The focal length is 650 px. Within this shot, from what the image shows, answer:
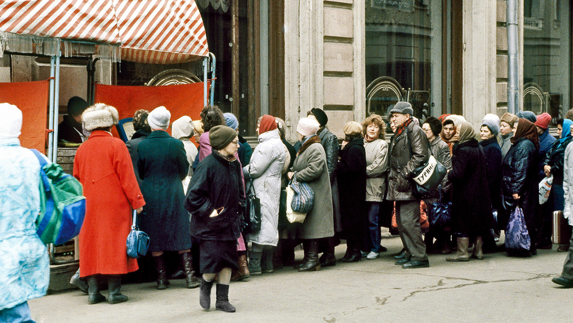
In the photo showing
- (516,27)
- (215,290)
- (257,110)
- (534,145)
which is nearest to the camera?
(215,290)

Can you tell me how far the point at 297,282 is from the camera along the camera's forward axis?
21.6ft

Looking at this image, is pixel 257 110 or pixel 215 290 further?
pixel 257 110

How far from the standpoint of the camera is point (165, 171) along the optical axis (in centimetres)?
628

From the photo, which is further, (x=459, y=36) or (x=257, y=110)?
(x=459, y=36)

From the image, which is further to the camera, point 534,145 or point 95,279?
point 534,145

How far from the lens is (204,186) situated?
529cm

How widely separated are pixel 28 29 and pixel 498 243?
268 inches

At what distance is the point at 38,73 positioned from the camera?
25.6 feet

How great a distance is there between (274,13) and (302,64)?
3.10ft

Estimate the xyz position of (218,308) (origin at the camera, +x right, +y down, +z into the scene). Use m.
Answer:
(-0.56, 1.21, 5.41)

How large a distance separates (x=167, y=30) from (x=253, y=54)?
3040 mm

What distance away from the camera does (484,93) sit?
40.5ft

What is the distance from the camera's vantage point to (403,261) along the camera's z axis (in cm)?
754

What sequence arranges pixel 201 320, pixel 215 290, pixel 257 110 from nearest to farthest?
pixel 201 320, pixel 215 290, pixel 257 110

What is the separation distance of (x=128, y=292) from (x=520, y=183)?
4789 mm

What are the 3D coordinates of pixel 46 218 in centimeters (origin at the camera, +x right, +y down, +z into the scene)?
(-135, 32, 369)

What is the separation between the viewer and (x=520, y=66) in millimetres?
12930

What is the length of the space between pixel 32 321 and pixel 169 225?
2.72 m

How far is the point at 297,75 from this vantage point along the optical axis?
32.7 feet

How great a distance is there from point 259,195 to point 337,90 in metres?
4.05

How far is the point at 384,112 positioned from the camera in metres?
11.4

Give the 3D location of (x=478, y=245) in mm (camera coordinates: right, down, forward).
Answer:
(2312, 1008, 7887)
